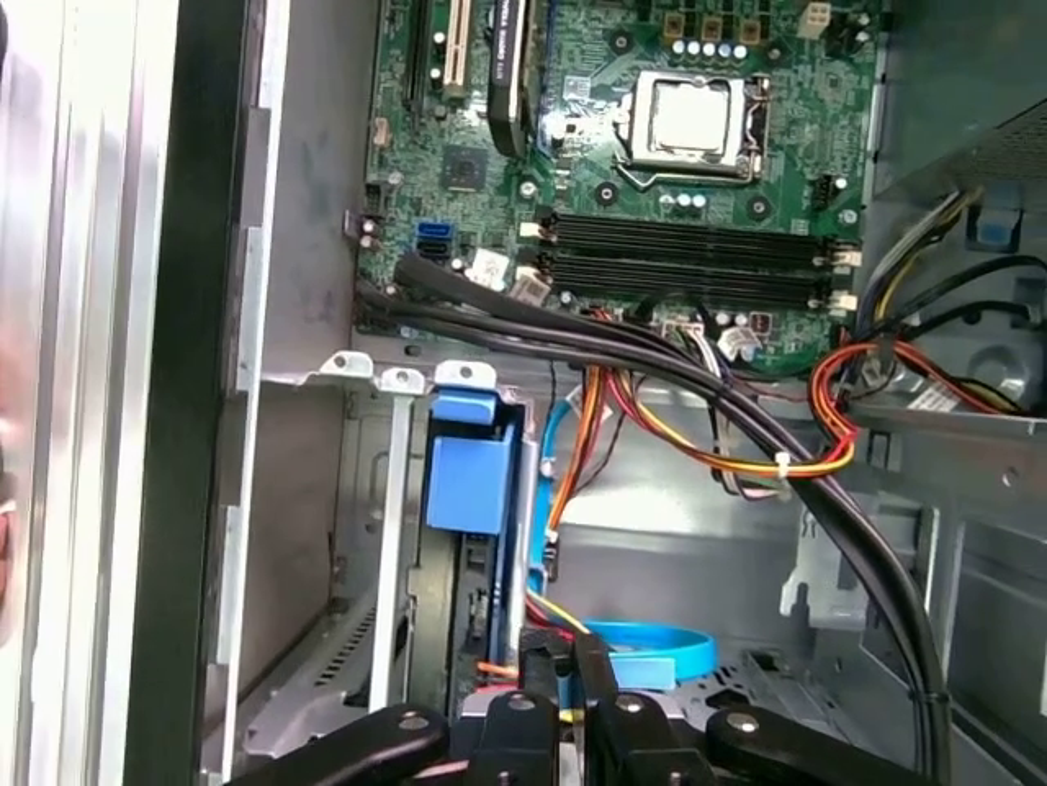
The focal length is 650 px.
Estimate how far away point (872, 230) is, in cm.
32.6
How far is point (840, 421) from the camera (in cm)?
27.5
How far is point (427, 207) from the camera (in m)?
0.323
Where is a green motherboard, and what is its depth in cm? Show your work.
Pixel: (437, 167)
Opposite edges: (370, 142), (867, 142)
Span in pixels = 867 − 370 = 497 px
True span ≈ 24.6 cm
Depth = focal length × true span / span in pixels = 650 × 24.6 / 497 = 32.2 cm
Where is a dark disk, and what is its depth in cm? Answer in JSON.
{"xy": [606, 192], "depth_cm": 32.0}
